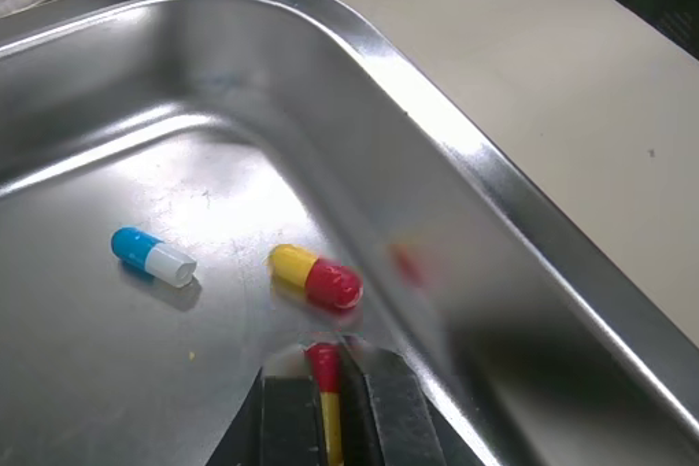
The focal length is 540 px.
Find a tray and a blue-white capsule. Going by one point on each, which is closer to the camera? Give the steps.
Tray: at (230, 118), depth: about 13.3 cm
Blue-white capsule: at (140, 248), depth: about 11.2 cm
Depths: 11.2 < 13.3
Closer: blue-white capsule
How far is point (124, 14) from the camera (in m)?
0.128
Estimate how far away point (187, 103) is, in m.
0.135
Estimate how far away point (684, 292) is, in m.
0.103
